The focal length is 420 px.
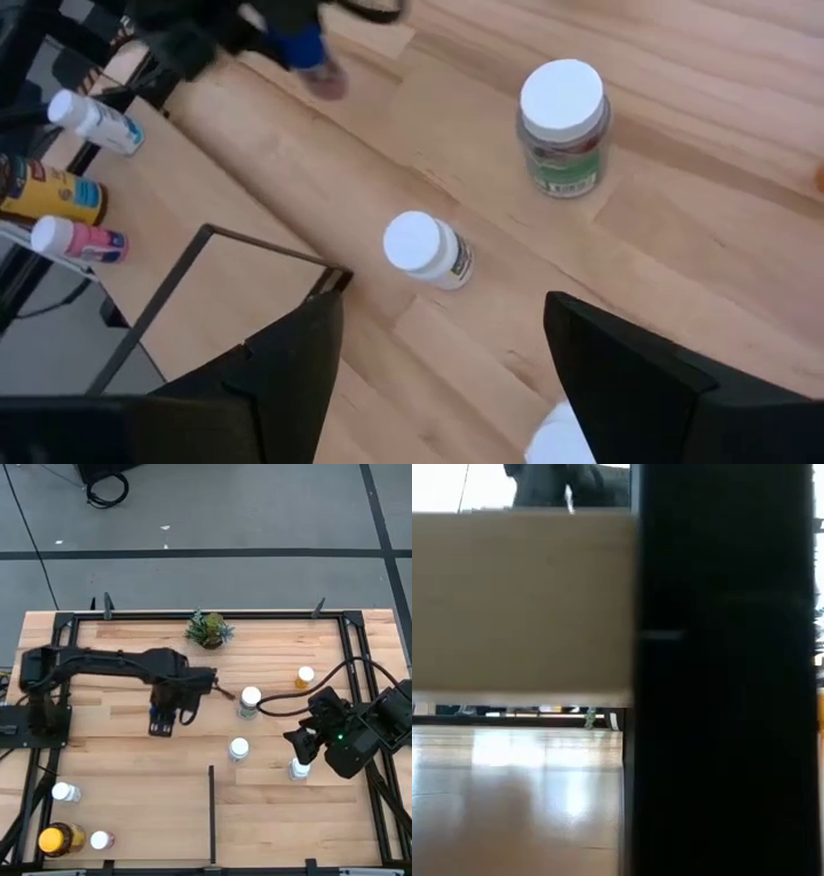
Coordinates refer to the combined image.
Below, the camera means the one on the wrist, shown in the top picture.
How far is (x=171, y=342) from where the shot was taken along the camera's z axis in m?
0.429

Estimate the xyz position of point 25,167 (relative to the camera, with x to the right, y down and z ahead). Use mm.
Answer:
(-414, -76, 450)

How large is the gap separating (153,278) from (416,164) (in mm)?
318

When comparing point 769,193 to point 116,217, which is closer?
point 769,193

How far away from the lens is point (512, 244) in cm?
36.6

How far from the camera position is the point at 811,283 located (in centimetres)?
28.4

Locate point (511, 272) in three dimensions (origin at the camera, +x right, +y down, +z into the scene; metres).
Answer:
(0.088, 0.031, 0.361)

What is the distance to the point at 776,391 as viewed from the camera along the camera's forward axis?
0.060m

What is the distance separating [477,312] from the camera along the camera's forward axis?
1.192 ft

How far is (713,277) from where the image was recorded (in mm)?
305

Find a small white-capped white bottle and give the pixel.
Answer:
[430,252]

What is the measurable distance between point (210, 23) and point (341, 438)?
0.355 m

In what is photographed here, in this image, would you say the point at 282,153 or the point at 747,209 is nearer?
the point at 747,209

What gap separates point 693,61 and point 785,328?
0.717ft

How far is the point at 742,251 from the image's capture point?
303 mm

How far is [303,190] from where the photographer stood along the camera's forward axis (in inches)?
18.44

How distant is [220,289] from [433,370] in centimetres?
22.7

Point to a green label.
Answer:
(564, 170)
